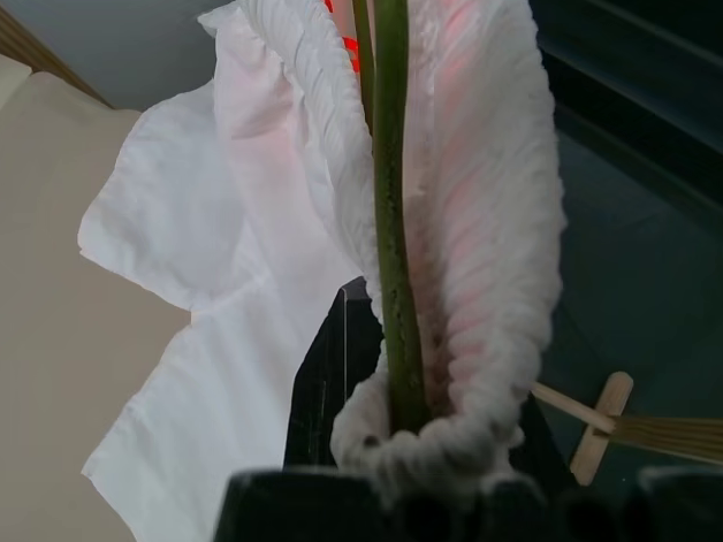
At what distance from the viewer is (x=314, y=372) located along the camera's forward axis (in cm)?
7.1

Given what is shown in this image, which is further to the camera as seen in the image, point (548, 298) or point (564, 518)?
point (548, 298)

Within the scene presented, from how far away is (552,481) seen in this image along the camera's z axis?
63mm

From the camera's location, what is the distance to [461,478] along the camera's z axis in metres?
0.065

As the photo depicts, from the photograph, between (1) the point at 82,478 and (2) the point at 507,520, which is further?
(1) the point at 82,478

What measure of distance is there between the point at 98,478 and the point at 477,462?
0.293m

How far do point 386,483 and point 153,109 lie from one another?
0.887ft

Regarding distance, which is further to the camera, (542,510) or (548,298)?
(548,298)

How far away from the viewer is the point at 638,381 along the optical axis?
3.248ft

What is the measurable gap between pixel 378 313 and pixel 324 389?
0.014m

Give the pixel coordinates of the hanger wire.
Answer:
(388, 223)

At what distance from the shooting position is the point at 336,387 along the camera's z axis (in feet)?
0.229

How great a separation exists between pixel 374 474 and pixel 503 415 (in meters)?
0.021

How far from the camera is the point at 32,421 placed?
30.3 cm

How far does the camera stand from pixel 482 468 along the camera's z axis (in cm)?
6.6

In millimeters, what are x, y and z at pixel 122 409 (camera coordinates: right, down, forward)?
(-153, 88, 287)

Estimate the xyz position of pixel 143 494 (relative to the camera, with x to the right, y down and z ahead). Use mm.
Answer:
(-127, 130, 261)

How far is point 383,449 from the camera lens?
67mm
